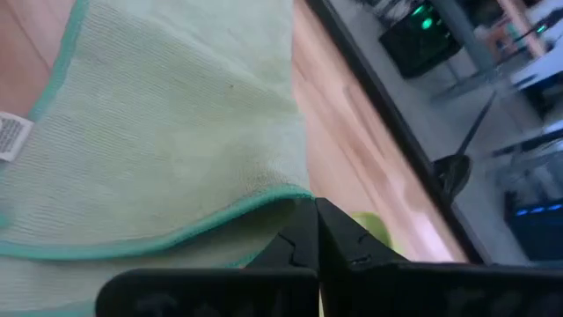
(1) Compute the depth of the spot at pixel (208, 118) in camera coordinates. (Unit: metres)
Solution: approx. 0.228 m
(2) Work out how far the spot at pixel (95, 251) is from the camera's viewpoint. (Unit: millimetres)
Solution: approx. 155 mm
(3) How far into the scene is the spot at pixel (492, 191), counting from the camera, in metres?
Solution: approx. 2.646 m
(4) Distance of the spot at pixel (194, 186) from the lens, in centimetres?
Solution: approx. 19.8 cm
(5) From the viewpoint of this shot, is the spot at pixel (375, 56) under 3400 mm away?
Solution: yep
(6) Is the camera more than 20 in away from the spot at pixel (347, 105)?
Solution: nope
